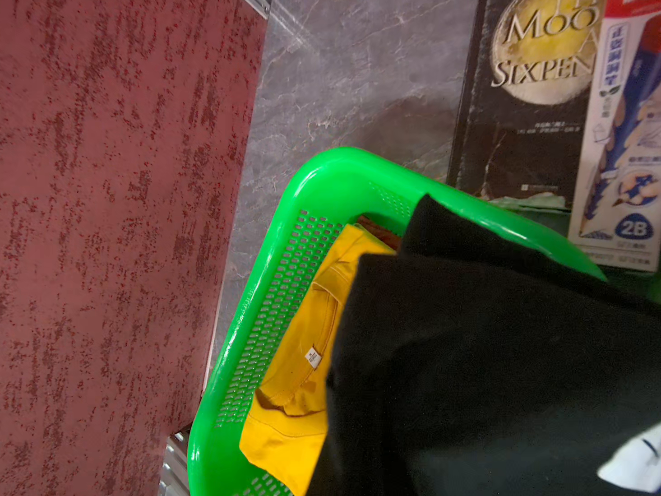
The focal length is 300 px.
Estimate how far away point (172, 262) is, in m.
0.485
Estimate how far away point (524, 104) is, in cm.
25.3
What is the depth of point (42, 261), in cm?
35.9
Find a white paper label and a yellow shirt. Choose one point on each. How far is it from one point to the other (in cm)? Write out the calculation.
White paper label: at (637, 468), depth: about 13.7 cm
Yellow shirt: at (285, 425), depth: about 32.2 cm
Difference across the image: about 21.8 cm
Depth difference = 32.2 - 13.7 = 18.5 cm
Total distance = sqrt(difference across the image^2 + depth difference^2) = sqrt(21.8^2 + 18.5^2) = 28.6 cm
